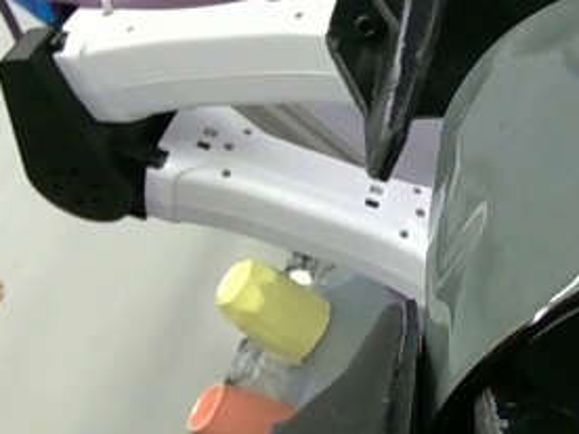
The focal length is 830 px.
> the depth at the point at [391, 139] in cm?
19.0 centimetres
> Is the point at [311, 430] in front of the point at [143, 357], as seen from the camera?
yes
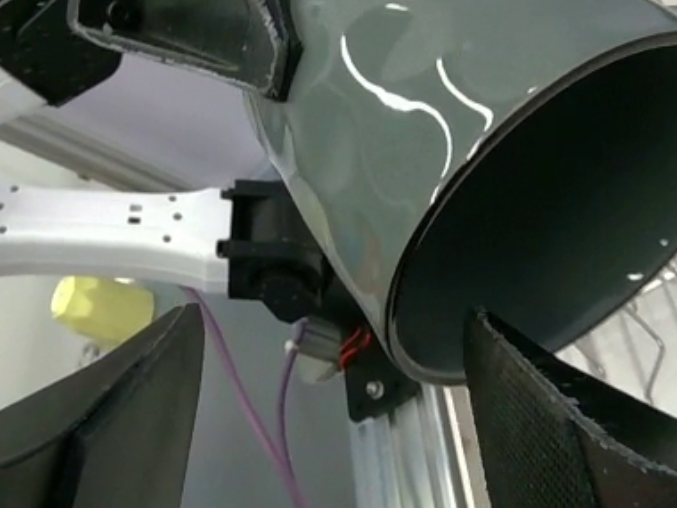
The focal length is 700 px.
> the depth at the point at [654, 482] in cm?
6.2 centimetres
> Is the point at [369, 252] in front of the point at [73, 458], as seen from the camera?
no
